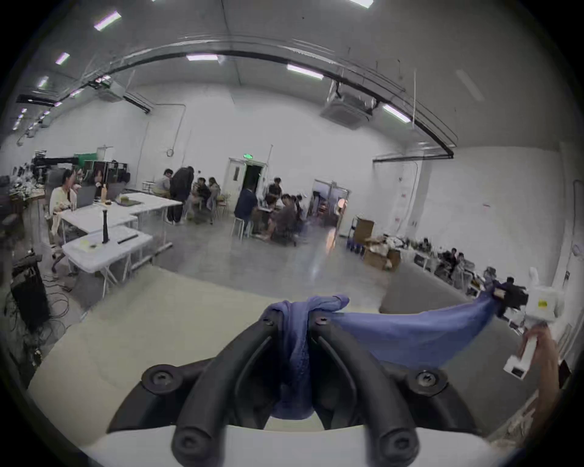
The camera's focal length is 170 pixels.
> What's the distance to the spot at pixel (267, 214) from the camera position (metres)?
About 4.148 metres.
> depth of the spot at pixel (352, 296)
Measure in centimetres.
It's about 259.3 centimetres away.
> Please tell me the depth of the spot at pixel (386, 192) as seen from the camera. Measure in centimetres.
Somewhere near 717.4 centimetres.
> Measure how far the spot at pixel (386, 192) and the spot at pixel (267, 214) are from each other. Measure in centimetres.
About 599.3 centimetres, straight-line.
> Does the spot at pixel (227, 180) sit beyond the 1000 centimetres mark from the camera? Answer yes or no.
No
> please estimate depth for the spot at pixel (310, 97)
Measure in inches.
It's roughly 216.3 inches from the lens.
